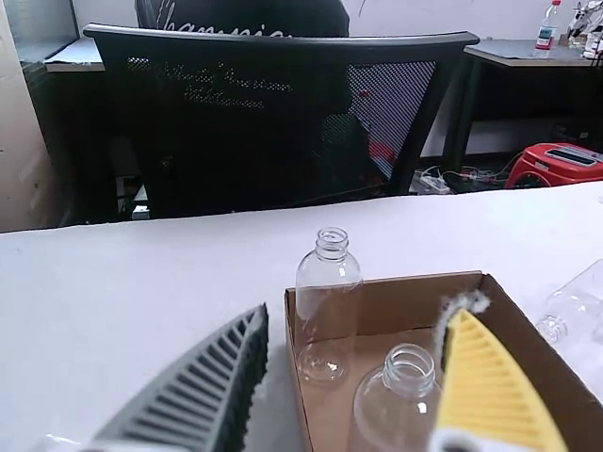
Input: Along the viewing direction, how far away is the spot at pixel column 371, row 296 (centimeters)? Number only.
Output: 35.4
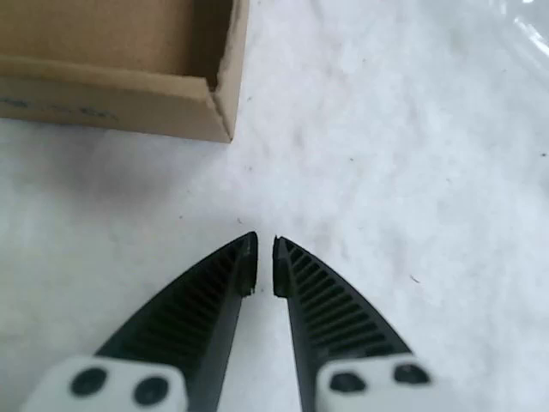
Input: Along the viewing direction, how far away is the spot at pixel column 201, row 177 (centimeters)? Number only.
Output: 16.4
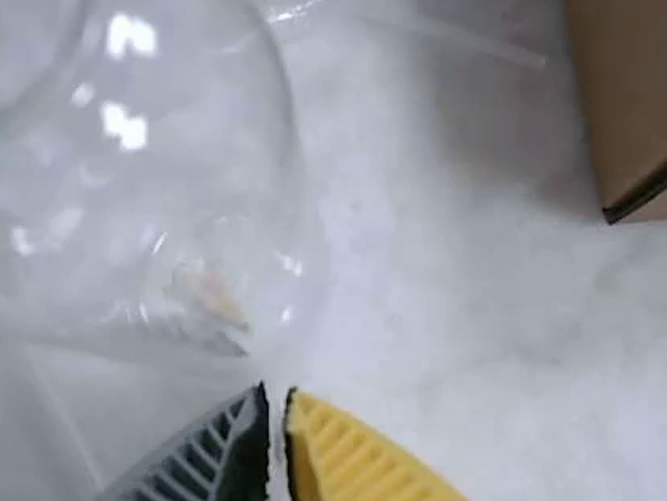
Input: Along the viewing direction, how far away is the spot at pixel column 354, row 130 (centimeters)? Number only.
Output: 15.7
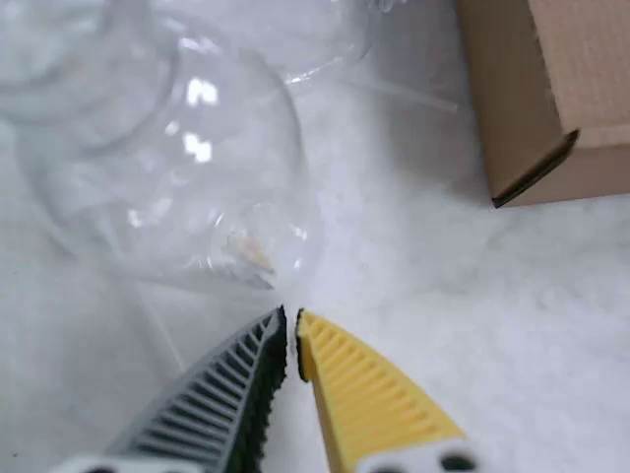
Input: Along the viewing direction, how far away is the spot at pixel column 400, row 197 (centimeters)? Number only.
Output: 14.8
